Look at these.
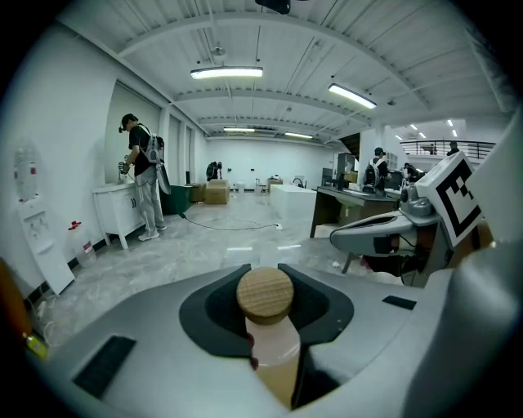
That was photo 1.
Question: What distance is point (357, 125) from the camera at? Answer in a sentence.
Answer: That's 332cm.

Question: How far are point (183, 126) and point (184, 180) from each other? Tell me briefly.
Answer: Just about 182cm.

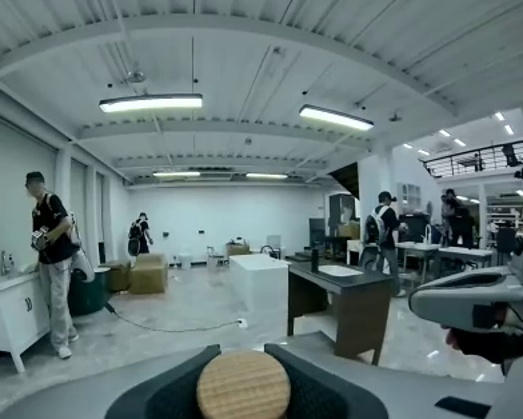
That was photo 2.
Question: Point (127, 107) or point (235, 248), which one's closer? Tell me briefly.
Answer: Point (127, 107), it seems.

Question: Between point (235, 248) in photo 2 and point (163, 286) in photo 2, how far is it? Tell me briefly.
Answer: ~262cm

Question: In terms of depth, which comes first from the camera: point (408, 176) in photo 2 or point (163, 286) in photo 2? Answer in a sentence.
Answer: Point (163, 286) in photo 2 is nearer the lens.

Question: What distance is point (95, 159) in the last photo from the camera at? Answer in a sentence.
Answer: I'd estimate 357cm.

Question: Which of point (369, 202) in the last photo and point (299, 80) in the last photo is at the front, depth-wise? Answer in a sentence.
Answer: It looks like point (299, 80) in the last photo is nearer.

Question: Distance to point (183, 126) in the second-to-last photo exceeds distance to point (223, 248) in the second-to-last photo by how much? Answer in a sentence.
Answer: Point (183, 126) in the second-to-last photo is 173cm farther back.

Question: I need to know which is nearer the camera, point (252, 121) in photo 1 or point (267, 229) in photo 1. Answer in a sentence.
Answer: Point (267, 229) in photo 1 is closer to the camera.

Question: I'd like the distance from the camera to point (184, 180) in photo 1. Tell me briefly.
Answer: Roughly 363cm.

